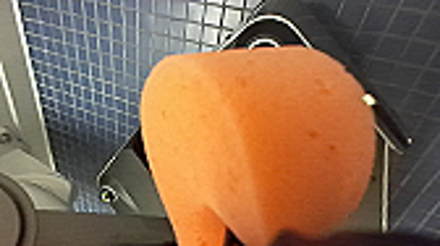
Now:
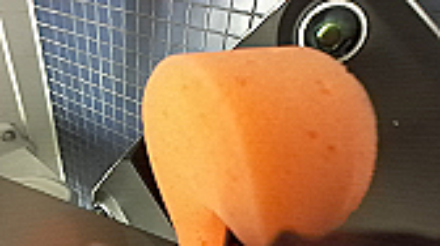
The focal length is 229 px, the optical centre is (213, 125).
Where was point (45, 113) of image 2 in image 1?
[35, 115]
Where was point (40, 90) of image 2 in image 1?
[30, 94]
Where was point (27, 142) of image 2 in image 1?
[21, 143]
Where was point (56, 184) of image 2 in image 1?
[57, 179]
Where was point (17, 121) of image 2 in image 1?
[9, 124]
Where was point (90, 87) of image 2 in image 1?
[81, 90]
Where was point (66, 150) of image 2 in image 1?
[58, 148]
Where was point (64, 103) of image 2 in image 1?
[54, 105]
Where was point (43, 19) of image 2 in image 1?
[30, 29]
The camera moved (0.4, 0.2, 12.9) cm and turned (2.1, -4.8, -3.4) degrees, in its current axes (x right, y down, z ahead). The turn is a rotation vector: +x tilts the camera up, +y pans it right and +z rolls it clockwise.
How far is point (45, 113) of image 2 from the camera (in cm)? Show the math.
Match in image 1: (35, 115)
Lens distortion: small
Without the rotation = (35, 115) rotated by (-2.1, 4.8, 3.4) degrees = (65, 114)
Shift in x = 65 - 45 = 20 px
Pixels from centre = 65 - 213 = -148 px
Depth = (focal length * move right - pixels from centre * move ahead) / shift = (229 * 0.4 - (-148) * 12.9) / 20 = (91.6 - (-1909.2)) / 20 = 2000.8 / 20 = 100.0 cm
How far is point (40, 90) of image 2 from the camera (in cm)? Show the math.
Match in image 1: (30, 94)
Lens distortion: small
Without the rotation = (30, 94) rotated by (-2.1, 4.8, 3.4) degrees = (62, 95)
Shift in x = 62 - 40 = 22 px
Pixels from centre = 62 - 213 = -151 px
Depth = (focal length * move right - pixels from centre * move ahead) / shift = (229 * 0.4 - (-151) * 12.9) / 22 = (91.6 - (-1947.9)) / 22 = 2039.5 / 22 = 92.7 cm
